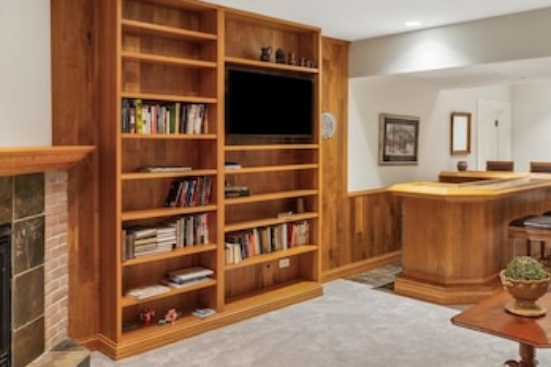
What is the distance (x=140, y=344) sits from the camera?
3.92m

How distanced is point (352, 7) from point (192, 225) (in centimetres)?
205

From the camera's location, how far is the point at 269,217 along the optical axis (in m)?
5.18

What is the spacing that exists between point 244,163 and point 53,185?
169 centimetres

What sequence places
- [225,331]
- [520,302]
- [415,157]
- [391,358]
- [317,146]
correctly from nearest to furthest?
[520,302] → [391,358] → [225,331] → [317,146] → [415,157]

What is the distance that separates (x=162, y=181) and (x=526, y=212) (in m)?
3.67

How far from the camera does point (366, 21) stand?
4812 mm

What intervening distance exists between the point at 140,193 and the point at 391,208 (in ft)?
10.6

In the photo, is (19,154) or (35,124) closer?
(19,154)

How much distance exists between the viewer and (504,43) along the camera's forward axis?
4326mm

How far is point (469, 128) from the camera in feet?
25.4

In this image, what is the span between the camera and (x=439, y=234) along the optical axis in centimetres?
500

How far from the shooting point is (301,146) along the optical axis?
5132 mm

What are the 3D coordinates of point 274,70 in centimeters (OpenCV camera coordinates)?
(1, -96, 497)

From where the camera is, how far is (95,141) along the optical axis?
404 centimetres

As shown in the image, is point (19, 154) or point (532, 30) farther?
point (532, 30)

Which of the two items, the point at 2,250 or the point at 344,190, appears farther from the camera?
the point at 344,190

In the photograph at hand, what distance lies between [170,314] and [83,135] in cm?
140

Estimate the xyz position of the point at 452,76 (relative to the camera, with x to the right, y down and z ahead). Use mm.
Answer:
(1776, -1073, 5572)

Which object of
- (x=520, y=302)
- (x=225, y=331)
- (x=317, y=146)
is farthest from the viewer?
(x=317, y=146)

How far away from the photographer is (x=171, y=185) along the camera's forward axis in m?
4.42

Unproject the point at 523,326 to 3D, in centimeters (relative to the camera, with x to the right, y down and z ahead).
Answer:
(122, 71, 261)

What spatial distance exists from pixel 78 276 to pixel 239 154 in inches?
65.4
